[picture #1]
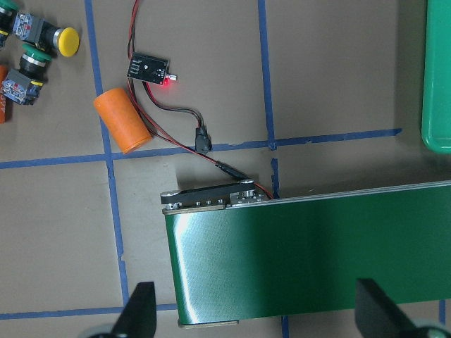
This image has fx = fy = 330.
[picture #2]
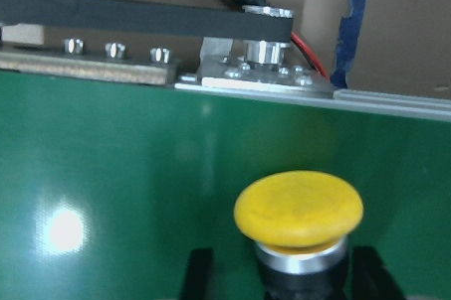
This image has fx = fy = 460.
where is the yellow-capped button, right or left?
Right.
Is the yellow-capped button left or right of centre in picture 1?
Left.
